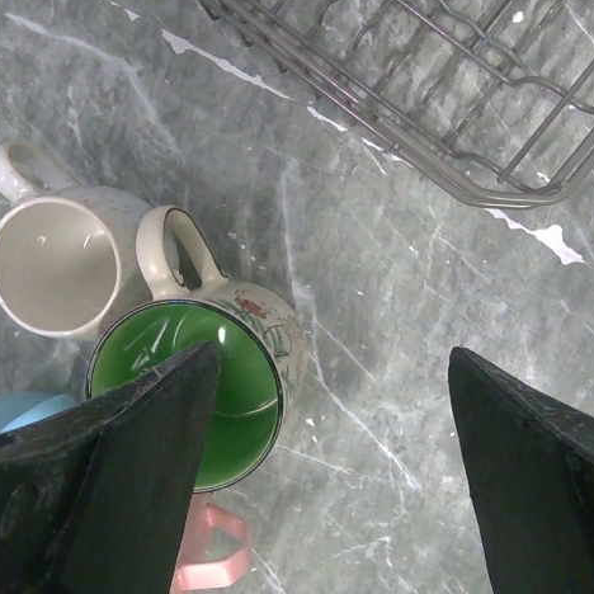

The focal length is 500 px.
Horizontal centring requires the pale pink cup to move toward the right.
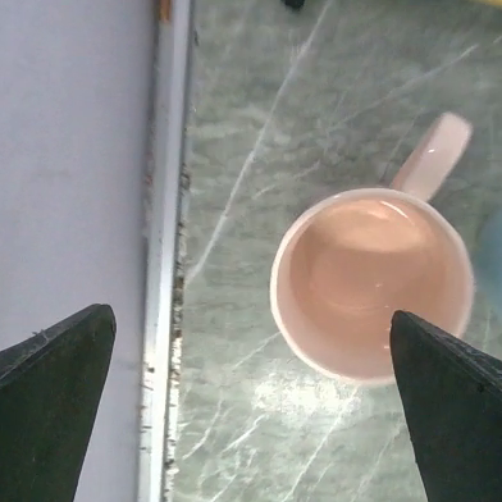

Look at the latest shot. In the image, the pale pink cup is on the right.
